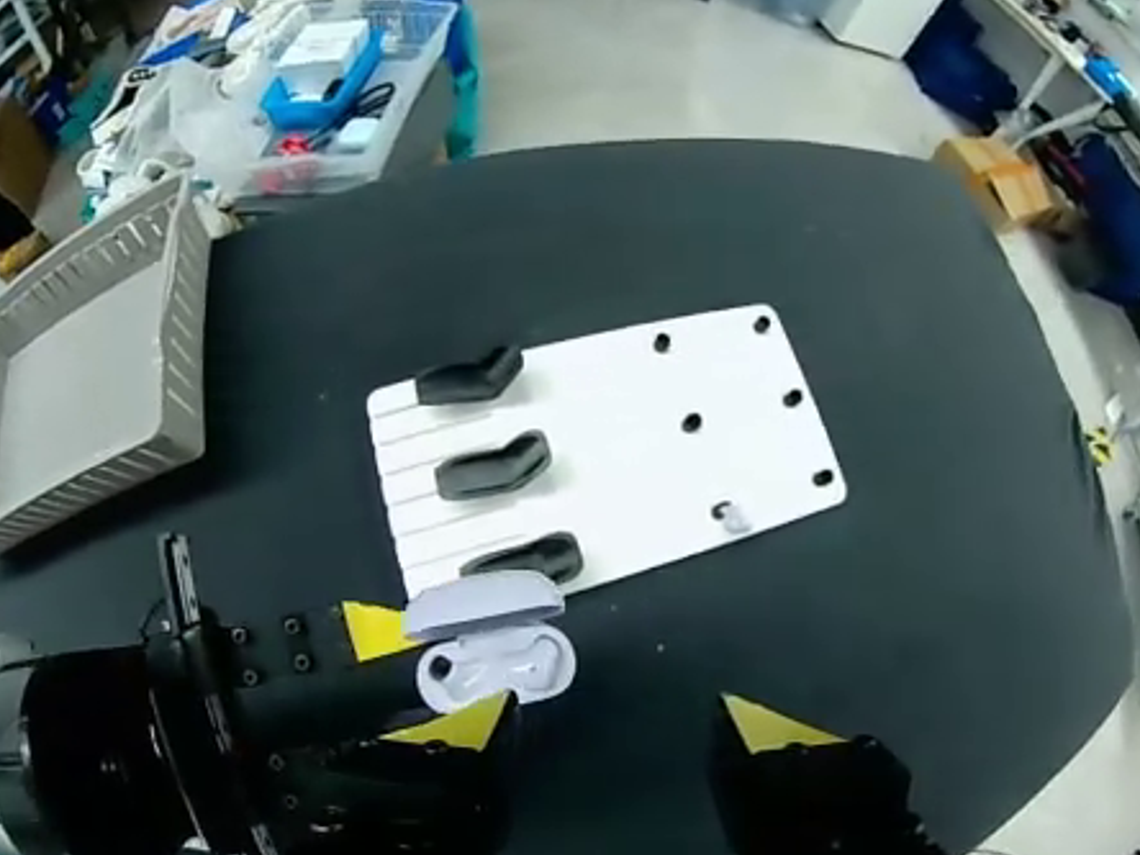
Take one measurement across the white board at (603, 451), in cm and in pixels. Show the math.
True size: about 16.1 cm
Opposite edges: (573, 339), (636, 575)
Size in the image = sqrt((636 - 573)^2 + (575 - 339)^2) = 244 px
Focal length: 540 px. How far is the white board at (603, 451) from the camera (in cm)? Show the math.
Depth = focal length * true size / size in the image = 540 * 16.1 / 244 = 35.6 cm
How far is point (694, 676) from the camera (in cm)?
33.0
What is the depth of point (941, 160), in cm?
151.6
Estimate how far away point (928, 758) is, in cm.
34.1
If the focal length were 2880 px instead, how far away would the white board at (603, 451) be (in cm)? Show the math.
Depth = focal length * true size / size in the image = 2880 * 16.1 / 244 = 190.0 cm
